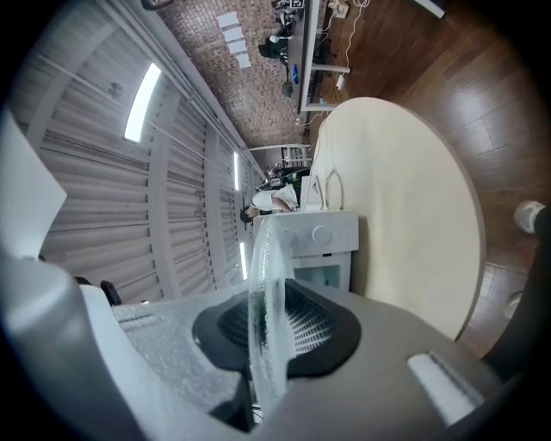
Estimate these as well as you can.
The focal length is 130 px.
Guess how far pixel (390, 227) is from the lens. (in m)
About 0.186m from the camera.

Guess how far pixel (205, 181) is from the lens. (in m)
About 2.707m from the camera.

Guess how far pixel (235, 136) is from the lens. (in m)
About 3.583m from the camera.

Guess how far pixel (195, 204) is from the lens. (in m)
About 2.394m from the camera.

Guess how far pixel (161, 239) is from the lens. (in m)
About 1.303m from the camera.

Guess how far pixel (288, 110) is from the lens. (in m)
About 2.716m from the camera.

